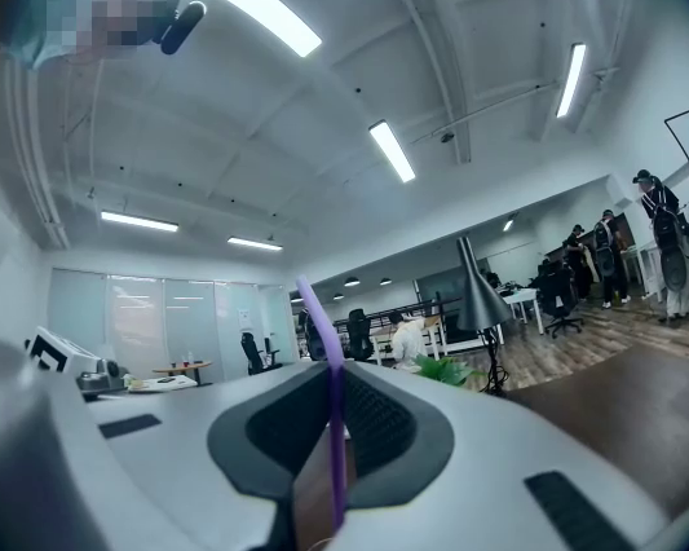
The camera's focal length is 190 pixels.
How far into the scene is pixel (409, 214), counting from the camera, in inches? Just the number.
150.8
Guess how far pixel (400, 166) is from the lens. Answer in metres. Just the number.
2.301
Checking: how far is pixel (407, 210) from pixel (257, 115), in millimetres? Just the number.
3164
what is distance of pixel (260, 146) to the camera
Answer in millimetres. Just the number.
2493
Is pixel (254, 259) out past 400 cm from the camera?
yep
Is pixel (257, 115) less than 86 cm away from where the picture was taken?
nope
